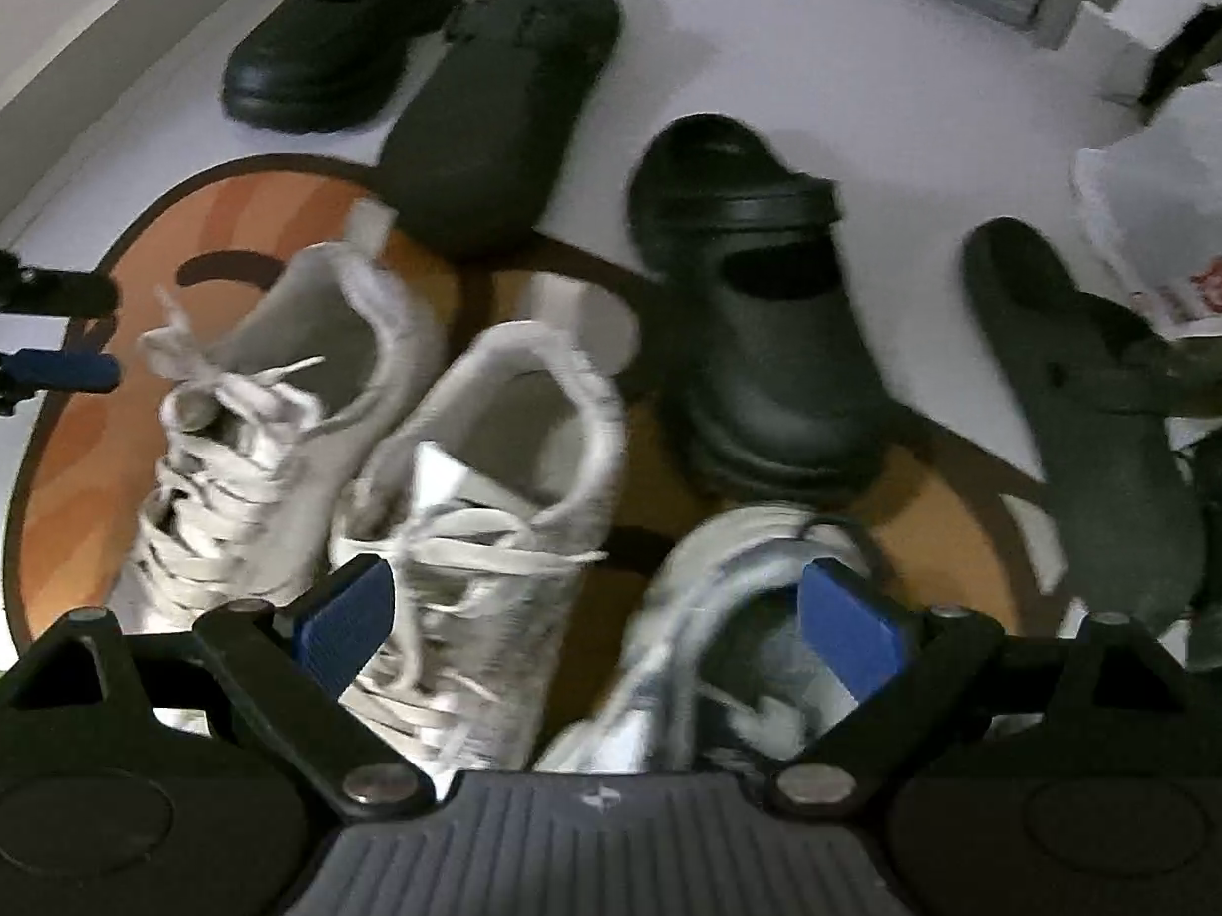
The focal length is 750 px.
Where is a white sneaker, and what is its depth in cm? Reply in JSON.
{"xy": [486, 502], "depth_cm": 27.7}
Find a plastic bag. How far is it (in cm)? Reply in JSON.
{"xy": [1217, 205], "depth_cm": 36.4}
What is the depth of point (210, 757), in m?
0.055
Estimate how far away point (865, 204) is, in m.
0.486
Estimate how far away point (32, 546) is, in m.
0.334
